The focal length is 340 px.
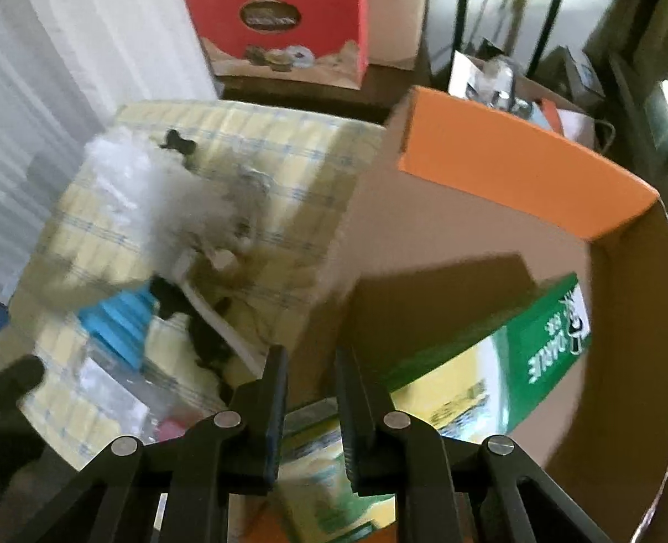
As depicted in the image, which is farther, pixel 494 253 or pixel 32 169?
pixel 32 169

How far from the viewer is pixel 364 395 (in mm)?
92

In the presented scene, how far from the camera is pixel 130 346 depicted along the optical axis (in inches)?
8.12

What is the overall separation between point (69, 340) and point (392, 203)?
31.8 centimetres

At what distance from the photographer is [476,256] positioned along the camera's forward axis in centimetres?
25.7

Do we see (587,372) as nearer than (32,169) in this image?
Yes

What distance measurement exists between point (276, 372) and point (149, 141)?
0.252 meters

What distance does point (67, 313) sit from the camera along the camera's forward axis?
245mm

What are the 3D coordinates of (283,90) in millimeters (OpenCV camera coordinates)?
(-94, -355, 591)

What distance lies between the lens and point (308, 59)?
0.528 meters

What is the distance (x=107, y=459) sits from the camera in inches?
2.19

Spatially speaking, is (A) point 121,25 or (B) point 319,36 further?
(B) point 319,36

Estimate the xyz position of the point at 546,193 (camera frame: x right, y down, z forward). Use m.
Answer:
(0.181, -0.064, 0.239)

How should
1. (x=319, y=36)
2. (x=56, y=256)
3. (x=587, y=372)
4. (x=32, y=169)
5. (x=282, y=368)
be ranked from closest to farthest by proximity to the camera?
1. (x=282, y=368)
2. (x=587, y=372)
3. (x=56, y=256)
4. (x=32, y=169)
5. (x=319, y=36)

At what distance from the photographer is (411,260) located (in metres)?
0.257

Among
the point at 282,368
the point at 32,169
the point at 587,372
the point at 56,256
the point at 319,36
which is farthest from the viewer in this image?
the point at 319,36

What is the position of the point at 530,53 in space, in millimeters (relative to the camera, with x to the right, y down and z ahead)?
(599, -641, 721)

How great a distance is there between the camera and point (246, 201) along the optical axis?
277mm

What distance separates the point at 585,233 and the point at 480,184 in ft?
0.392

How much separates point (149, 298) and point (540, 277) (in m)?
0.317

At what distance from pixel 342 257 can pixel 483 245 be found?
0.147 metres

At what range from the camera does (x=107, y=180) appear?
0.762ft

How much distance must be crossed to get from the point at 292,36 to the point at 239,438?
0.612m
